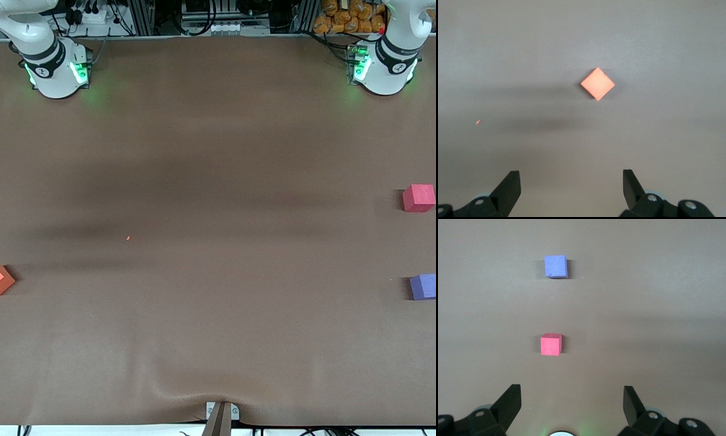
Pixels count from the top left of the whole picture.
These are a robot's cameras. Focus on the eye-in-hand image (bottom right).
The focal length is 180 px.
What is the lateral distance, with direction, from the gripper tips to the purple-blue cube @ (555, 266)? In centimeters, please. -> Roughly 7.2 centimeters left for the purple-blue cube @ (555, 266).
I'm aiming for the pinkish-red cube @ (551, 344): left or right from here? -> Left, as far as I can tell.
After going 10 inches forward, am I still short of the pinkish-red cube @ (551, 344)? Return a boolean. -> True
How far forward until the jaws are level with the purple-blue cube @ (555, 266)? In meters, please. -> Approx. 0.377 meters.
